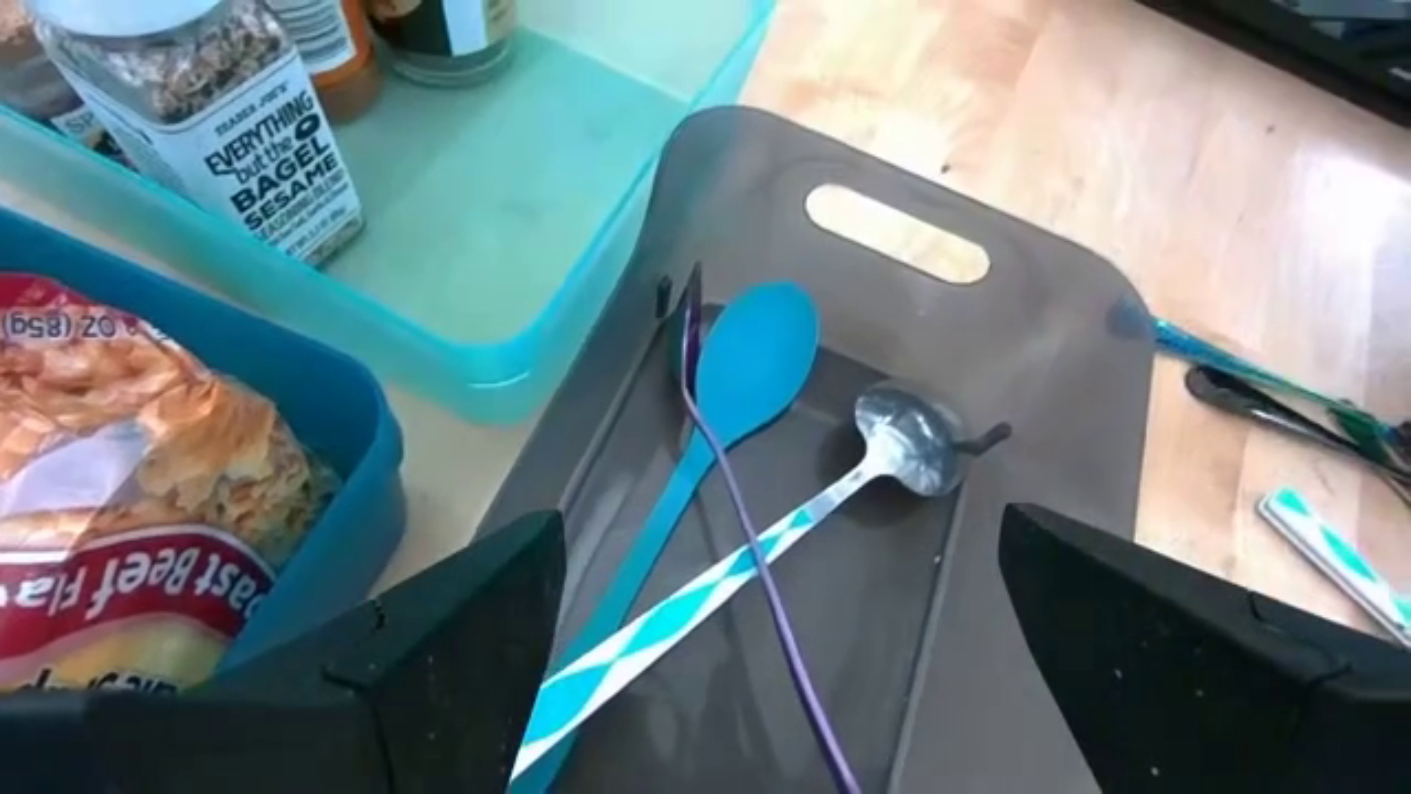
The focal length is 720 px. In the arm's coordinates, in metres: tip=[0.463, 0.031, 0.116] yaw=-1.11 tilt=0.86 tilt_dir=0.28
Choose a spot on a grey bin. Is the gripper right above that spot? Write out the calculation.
Grey bin: pixel (1019, 331)
Where the gripper would land: (686, 632)
Error right in the image ≈ 0.095 m
Error up in the image ≈ 0.085 m
Image right, in the arm's axes = (cos(yaw), sin(yaw)) = (cos(-1.11), sin(-1.11)) = (0.445, -0.896)
Image up, in the arm's axes = (-sin(yaw), cos(yaw)) = (0.896, 0.445)
Move = error right * image right + error up * image up = 0.095 * (0.445, -0.896) + 0.085 * (0.896, 0.445) = (0.118, -0.047) m
Target = tip + move = (0.463, 0.031) + (0.118, -0.047) = (0.581, -0.016) m
Length of the move = sqrt(0.118^2 + (-0.047)^2) = 0.127 m
Lined up (within 0.02 m)? 0.127 >= 0.02, so no
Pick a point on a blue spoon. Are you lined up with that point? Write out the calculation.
Blue spoon: pixel (739, 362)
Where the gripper would land: (686, 632)
Error right in the image ≈ 0.020 m
Error up in the image ≈ 0.092 m
Image right, in the arm's axes = (cos(yaw), sin(yaw)) = (cos(-1.11), sin(-1.11)) = (0.445, -0.896)
Image up, in the arm's axes = (-sin(yaw), cos(yaw)) = (0.896, 0.445)
Move = error right * image right + error up * image up = 0.020 * (0.445, -0.896) + 0.092 * (0.896, 0.445) = (0.091, 0.023) m
Target = tip + move = (0.463, 0.031) + (0.091, 0.023) = (0.554, 0.054) m
Length of the move = sqrt(0.091^2 + 0.023^2) = 0.094 m
Lined up (within 0.02 m)? 0.094 >= 0.02, so no
